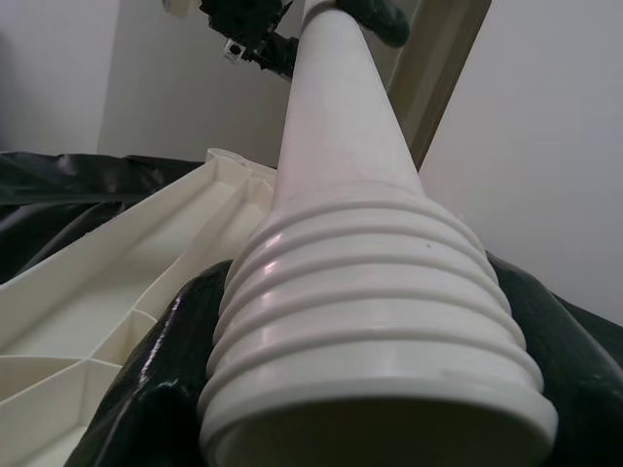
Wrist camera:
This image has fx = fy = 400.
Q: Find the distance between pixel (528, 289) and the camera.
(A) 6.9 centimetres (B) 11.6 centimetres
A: A
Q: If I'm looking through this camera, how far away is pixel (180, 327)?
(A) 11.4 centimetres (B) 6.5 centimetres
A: B
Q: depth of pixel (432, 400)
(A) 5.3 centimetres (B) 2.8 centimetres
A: A
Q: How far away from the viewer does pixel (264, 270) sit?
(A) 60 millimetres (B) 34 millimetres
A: A
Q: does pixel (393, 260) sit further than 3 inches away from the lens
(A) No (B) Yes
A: A
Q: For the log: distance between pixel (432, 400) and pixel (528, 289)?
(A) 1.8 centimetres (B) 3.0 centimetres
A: B
